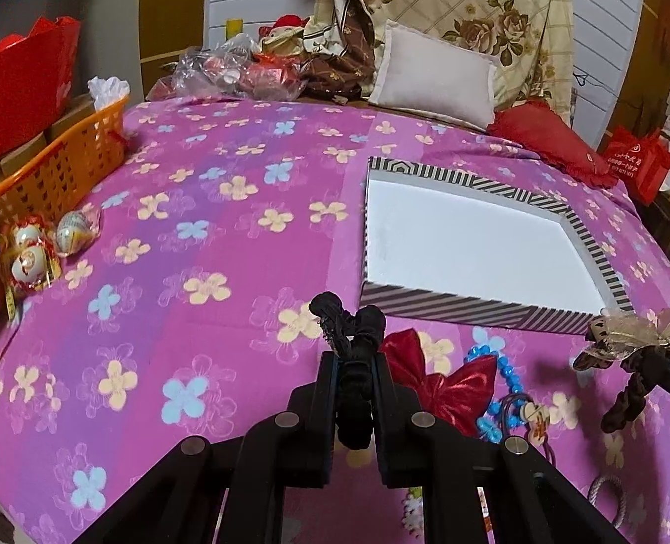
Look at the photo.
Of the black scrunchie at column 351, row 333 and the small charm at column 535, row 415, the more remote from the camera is the small charm.
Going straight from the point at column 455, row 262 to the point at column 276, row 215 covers 0.200 meters.
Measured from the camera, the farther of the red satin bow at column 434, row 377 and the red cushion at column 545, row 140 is the red cushion.
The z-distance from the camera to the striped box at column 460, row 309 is 0.231 meters.
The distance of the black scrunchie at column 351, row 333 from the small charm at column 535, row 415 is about 0.170 meters.
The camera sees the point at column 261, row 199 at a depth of 0.354 meters.
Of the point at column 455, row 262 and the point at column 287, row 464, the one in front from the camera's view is the point at column 287, row 464.
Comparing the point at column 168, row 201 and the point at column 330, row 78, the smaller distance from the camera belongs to the point at column 168, row 201.
